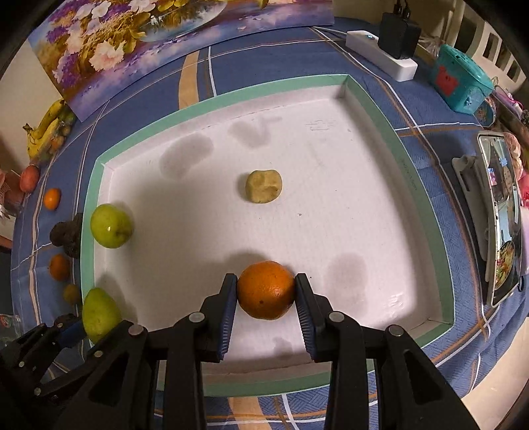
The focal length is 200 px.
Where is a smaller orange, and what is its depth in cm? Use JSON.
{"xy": [266, 289], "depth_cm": 10.3}
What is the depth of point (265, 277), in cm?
10.6
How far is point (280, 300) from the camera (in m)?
0.10
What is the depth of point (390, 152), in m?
0.13
